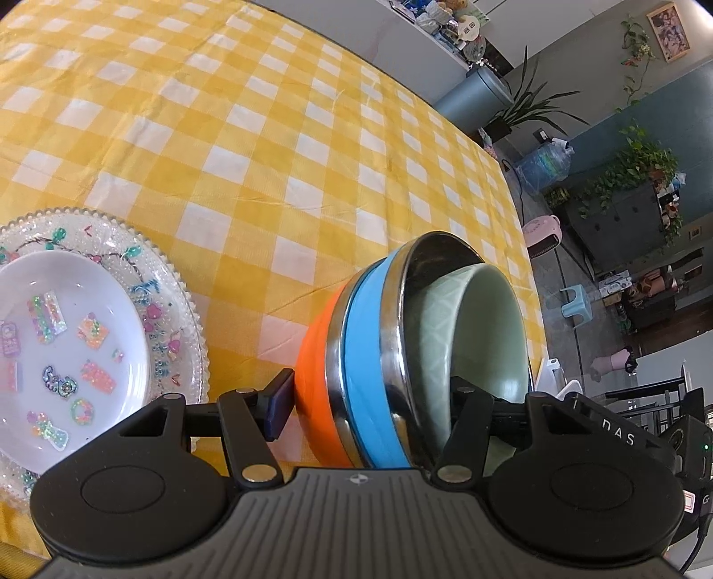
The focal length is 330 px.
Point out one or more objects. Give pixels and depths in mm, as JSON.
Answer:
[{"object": "pale green bowl", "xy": [486, 339], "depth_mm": 172}, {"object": "yellow checked tablecloth", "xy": [268, 134], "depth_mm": 241}]

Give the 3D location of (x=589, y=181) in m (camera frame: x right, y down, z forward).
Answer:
(1.897, -0.940, 2.100)

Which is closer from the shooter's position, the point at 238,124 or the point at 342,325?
the point at 342,325

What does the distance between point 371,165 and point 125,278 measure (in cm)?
24.6

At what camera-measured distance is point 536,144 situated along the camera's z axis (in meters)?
1.978

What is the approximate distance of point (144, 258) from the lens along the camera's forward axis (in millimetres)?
142

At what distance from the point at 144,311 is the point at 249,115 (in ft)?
0.609

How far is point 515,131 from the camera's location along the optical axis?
1.919 meters

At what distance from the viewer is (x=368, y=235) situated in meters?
0.270

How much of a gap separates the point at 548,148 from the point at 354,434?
244.7 centimetres

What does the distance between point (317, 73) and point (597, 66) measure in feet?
7.159

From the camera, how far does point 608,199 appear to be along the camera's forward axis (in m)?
1.987

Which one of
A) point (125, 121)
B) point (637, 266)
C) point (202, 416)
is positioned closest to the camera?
point (202, 416)

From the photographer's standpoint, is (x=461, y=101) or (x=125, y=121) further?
(x=461, y=101)

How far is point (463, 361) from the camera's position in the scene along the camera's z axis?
177 mm

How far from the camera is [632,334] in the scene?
10.399 feet

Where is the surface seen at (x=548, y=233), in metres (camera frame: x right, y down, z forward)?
(0.945, -0.315, 1.427)

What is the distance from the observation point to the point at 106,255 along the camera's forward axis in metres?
0.132
